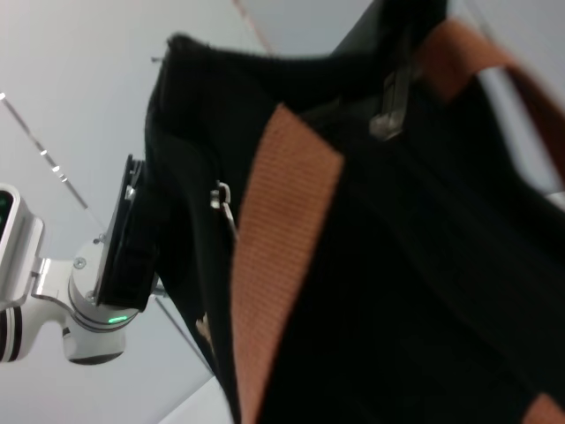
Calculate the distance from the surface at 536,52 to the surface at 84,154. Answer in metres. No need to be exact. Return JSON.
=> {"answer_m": 0.62}
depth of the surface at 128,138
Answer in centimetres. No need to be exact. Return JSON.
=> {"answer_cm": 83}
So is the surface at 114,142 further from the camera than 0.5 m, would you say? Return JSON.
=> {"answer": true}
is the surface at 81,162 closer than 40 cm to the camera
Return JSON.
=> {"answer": false}
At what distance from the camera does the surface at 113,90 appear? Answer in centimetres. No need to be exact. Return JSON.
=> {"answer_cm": 83}
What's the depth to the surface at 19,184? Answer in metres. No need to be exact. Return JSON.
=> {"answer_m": 0.77}
